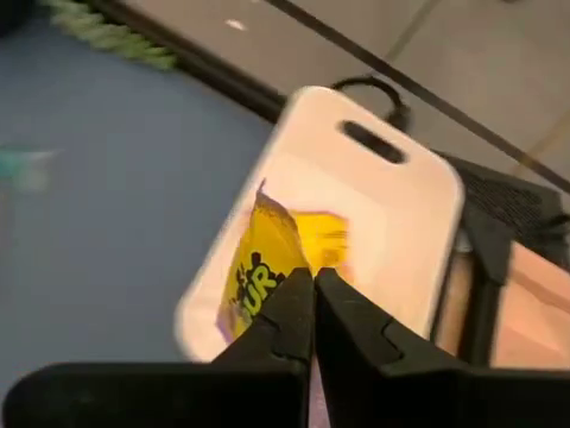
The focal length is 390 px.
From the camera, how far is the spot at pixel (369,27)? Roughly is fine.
Its depth is about 1.70 meters.
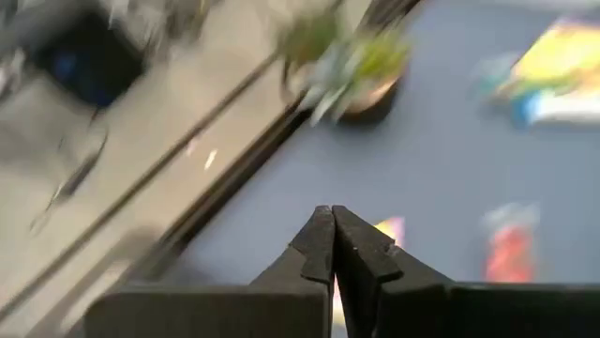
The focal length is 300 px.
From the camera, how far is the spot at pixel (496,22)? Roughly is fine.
Its depth is about 0.37 meters.
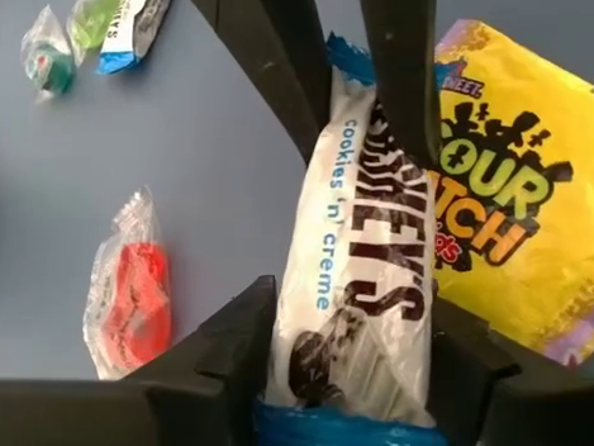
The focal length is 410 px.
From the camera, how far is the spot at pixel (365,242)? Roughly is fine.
Its depth is about 0.07 meters.
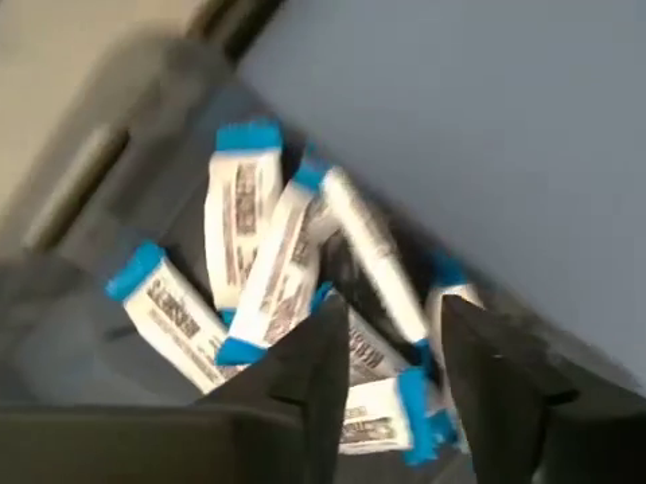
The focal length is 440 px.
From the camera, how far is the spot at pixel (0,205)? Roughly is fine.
Its depth is about 0.24 meters.
